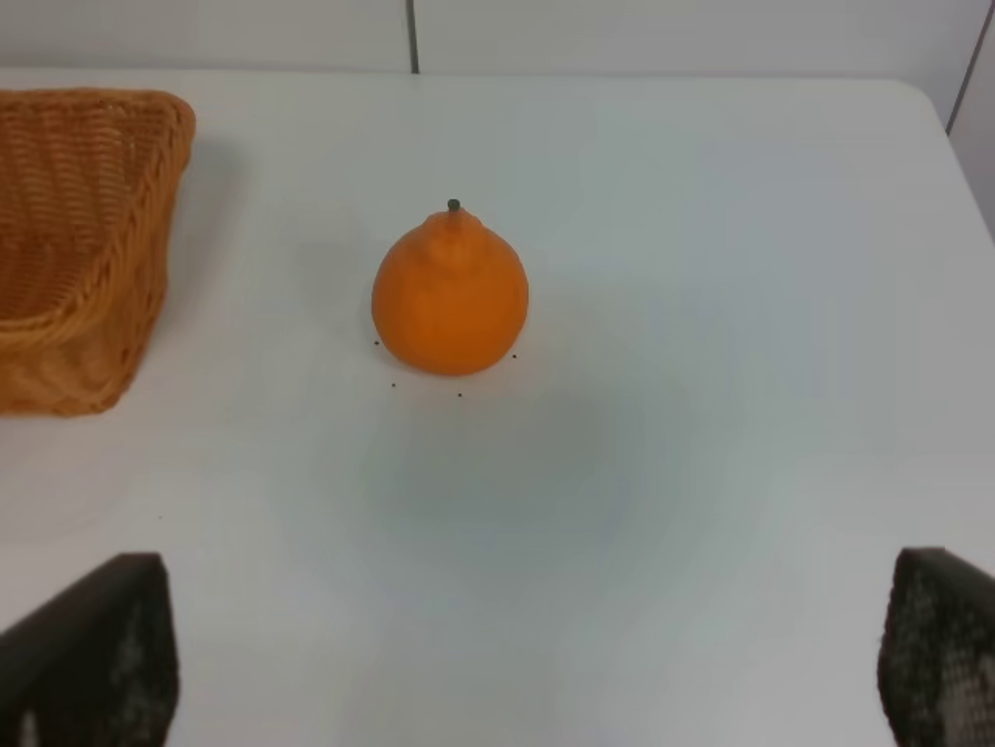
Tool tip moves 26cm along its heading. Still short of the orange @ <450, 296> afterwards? yes
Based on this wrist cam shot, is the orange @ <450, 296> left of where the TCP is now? yes
